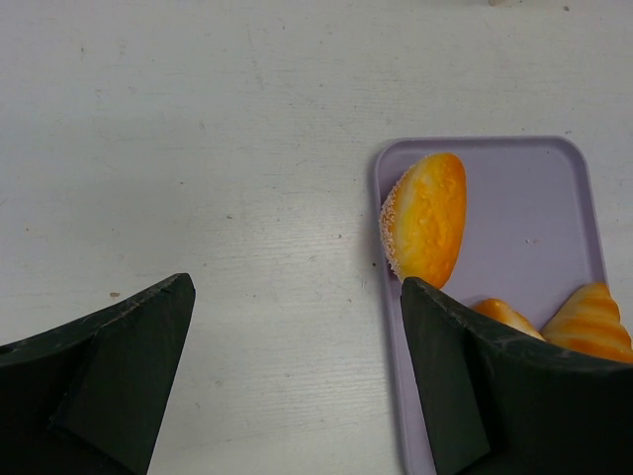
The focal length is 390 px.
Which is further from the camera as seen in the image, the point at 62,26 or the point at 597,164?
the point at 597,164

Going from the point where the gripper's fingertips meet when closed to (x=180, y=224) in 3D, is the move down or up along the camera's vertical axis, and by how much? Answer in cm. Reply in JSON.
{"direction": "up", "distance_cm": 3.0}

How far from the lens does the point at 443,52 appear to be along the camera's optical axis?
1.233 ft

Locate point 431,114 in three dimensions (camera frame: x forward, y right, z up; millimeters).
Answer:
(365, 116, 120)

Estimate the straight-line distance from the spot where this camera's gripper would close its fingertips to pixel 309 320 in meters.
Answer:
0.18

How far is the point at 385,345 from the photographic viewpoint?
12.97 inches

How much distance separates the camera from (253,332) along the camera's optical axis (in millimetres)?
311

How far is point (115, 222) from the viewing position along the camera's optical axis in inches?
11.88

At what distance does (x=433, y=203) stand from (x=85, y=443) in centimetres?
26.5

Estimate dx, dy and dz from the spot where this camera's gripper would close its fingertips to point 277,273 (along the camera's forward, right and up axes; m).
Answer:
(0.171, -0.021, -0.010)

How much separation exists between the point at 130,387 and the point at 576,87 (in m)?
0.49

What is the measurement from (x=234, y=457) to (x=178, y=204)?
7.99 inches

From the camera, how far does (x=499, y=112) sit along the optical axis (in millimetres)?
380

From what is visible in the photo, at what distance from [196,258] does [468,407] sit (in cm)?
25.7

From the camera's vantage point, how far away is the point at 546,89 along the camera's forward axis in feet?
1.29

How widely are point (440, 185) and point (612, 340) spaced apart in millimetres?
196

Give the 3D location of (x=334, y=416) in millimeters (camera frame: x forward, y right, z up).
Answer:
(315, 21, -142)

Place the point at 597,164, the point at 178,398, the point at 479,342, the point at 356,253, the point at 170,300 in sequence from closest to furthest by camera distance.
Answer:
the point at 479,342 < the point at 170,300 < the point at 178,398 < the point at 356,253 < the point at 597,164

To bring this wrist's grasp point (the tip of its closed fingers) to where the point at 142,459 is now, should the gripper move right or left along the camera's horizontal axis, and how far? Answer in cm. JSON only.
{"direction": "left", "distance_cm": 4.1}

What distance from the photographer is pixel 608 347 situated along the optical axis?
31.2 cm

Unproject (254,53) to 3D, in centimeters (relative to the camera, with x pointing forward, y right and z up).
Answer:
(33.9, -4.8, 16.5)

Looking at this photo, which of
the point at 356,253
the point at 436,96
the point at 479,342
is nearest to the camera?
the point at 479,342

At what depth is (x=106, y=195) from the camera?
303 mm

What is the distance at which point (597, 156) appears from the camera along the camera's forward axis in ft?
1.30

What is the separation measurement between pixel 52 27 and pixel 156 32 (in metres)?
0.08

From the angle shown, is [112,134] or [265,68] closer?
[112,134]

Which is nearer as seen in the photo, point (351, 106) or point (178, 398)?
point (178, 398)
